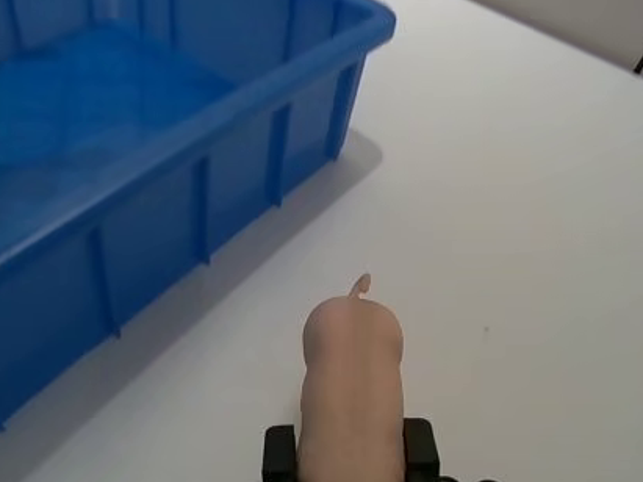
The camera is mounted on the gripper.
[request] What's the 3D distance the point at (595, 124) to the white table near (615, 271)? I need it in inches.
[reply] 5 inches
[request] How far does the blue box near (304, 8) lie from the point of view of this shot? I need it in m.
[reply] 0.29 metres
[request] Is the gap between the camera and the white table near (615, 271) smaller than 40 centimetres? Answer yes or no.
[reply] Yes
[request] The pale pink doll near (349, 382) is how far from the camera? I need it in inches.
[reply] 6 inches
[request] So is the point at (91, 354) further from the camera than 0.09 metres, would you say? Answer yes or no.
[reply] Yes
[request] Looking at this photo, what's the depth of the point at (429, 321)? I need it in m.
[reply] 0.24 metres
